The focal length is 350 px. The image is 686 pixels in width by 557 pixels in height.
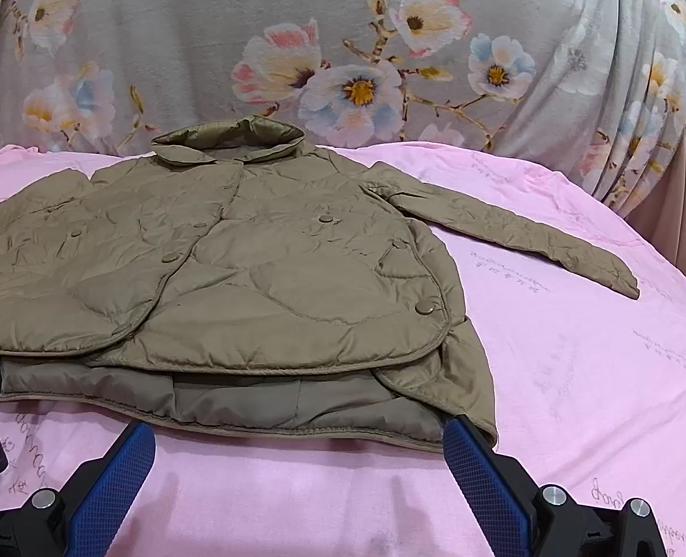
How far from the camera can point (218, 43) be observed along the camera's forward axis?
554 millimetres

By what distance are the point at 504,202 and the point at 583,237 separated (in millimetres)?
164

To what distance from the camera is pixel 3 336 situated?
140mm

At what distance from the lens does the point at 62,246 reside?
0.275 m

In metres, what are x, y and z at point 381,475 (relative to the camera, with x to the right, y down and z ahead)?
(0.020, 0.089, 0.145)

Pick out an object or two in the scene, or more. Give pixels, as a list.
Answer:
- pink sheet (615, 397)

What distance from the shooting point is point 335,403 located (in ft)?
0.512

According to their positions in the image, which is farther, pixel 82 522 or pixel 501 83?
pixel 501 83

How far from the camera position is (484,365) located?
0.188 meters

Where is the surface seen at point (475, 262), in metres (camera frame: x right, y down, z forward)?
(0.142, -0.020, 0.363)

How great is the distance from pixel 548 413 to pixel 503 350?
6.1cm

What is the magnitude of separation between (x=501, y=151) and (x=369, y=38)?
1.287 feet

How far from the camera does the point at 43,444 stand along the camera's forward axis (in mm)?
123

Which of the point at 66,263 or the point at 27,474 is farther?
the point at 66,263

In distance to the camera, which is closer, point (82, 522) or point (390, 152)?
point (82, 522)

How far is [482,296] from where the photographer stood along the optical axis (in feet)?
0.992

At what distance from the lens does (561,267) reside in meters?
0.397

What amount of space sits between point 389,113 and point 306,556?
768mm
